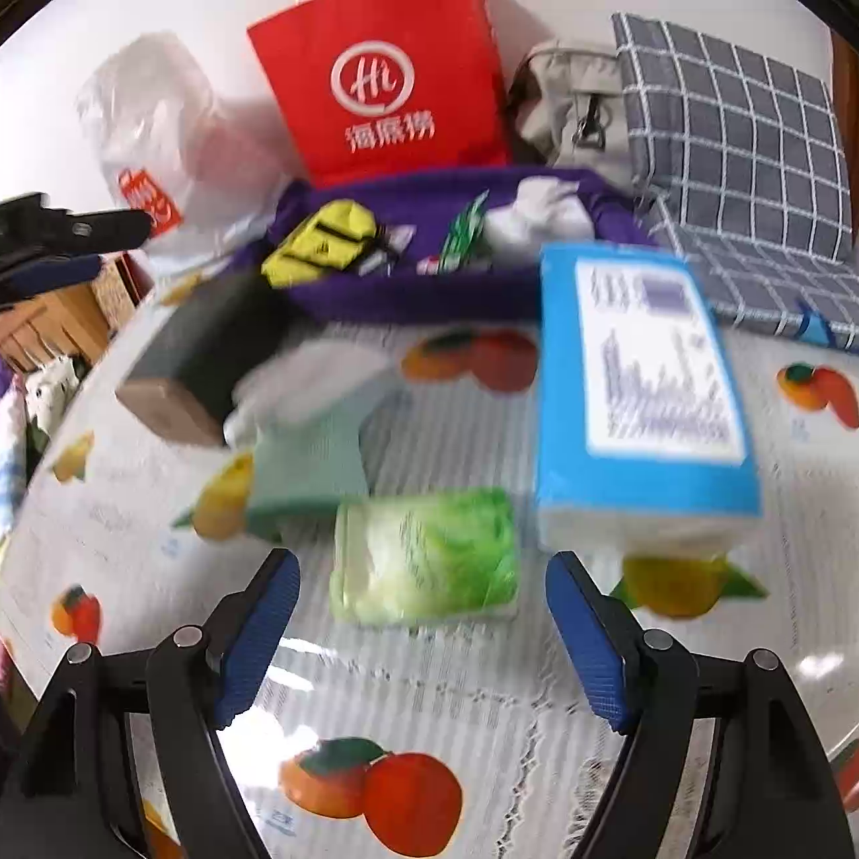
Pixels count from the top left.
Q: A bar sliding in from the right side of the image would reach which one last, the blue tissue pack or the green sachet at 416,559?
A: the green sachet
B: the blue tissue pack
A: A
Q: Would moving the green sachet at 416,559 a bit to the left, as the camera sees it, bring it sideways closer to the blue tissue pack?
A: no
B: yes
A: A
